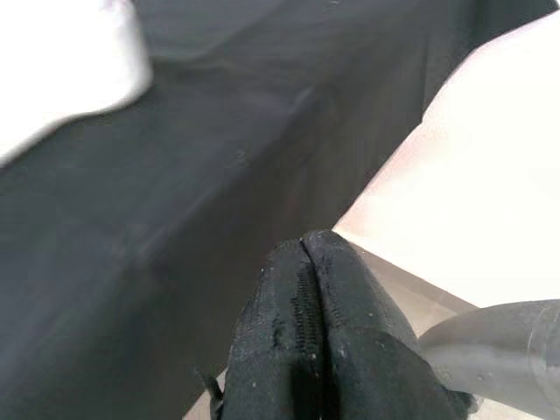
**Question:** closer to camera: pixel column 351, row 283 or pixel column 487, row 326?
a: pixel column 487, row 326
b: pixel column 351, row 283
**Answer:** b: pixel column 351, row 283

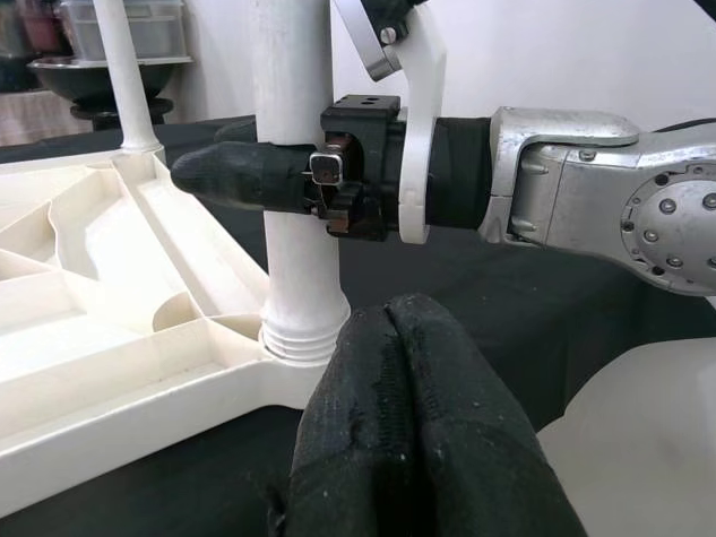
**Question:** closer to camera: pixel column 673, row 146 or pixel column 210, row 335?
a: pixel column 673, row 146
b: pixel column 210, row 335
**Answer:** a: pixel column 673, row 146

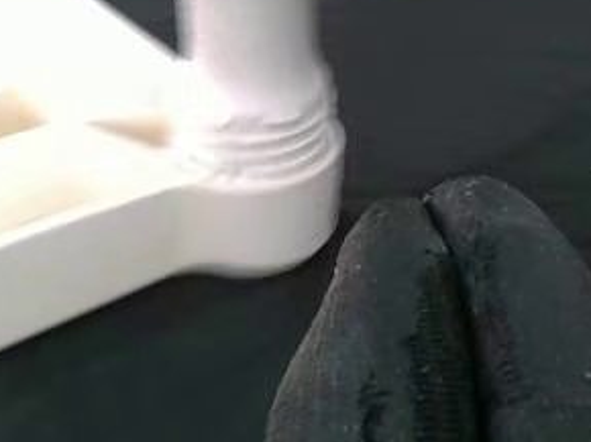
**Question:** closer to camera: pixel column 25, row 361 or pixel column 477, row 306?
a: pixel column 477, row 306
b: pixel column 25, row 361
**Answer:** a: pixel column 477, row 306

